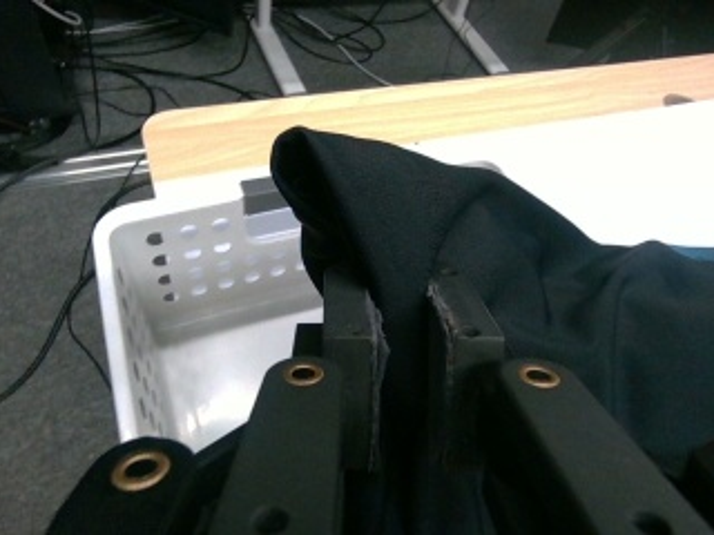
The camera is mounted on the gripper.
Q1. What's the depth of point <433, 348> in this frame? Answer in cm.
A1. About 8.9 cm

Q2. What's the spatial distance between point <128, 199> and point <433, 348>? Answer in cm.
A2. About 117.9 cm

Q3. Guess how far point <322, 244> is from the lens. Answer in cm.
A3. About 11.2 cm

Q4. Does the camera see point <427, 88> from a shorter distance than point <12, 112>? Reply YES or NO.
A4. YES

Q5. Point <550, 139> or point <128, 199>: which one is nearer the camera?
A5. Point <550, 139>

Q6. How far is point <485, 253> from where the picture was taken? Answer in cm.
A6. About 13.4 cm

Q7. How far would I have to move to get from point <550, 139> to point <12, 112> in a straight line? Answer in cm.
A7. About 118.1 cm

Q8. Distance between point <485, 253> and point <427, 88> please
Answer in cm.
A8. About 37.9 cm

